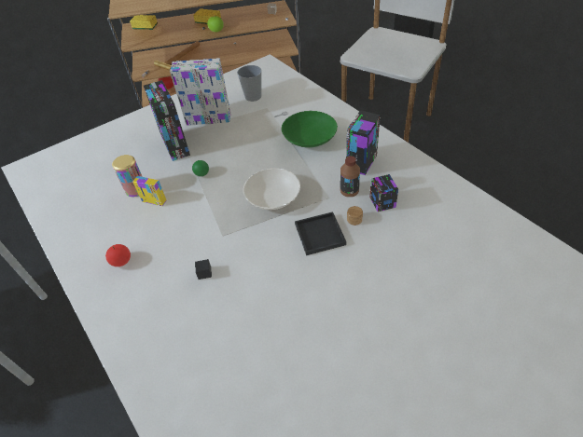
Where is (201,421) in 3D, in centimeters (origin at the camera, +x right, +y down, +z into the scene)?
(-18.8, 42.4, 97.1)

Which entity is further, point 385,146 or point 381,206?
point 385,146

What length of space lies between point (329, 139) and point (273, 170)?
22.7 cm

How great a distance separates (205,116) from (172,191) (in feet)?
1.144

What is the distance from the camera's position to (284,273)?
3.947 ft

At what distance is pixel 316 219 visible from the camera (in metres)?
1.314

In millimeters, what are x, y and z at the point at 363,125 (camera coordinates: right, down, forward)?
(213, -277, 1335)

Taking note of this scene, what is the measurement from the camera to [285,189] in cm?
140.2

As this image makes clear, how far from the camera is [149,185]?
1.342 metres

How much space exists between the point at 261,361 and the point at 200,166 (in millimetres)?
661

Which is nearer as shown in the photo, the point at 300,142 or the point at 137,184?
the point at 137,184

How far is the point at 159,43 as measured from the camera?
2.159 meters

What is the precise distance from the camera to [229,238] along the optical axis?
1296 millimetres

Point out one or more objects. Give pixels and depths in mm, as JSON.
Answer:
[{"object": "box", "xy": [149, 190], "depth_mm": 1360}, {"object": "cylinder", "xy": [354, 215], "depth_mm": 1272}, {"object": "tray", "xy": [320, 233], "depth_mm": 1281}]

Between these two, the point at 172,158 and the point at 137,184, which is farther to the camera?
the point at 172,158

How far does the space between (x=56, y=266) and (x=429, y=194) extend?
42.39 inches

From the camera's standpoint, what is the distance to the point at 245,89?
5.589ft

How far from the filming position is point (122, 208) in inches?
55.43
